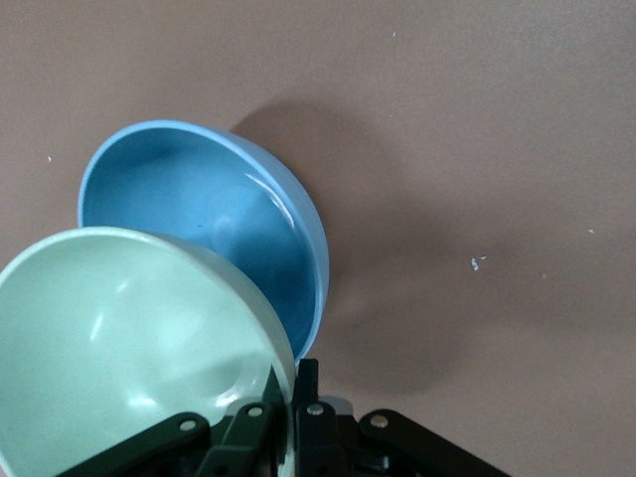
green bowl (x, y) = (130, 338)
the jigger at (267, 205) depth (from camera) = Not in the image
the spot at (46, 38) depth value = 236 mm
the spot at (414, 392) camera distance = 209 mm
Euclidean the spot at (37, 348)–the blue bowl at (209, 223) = 97 mm
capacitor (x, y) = Not in this picture
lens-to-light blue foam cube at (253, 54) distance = No light blue foam cube in view
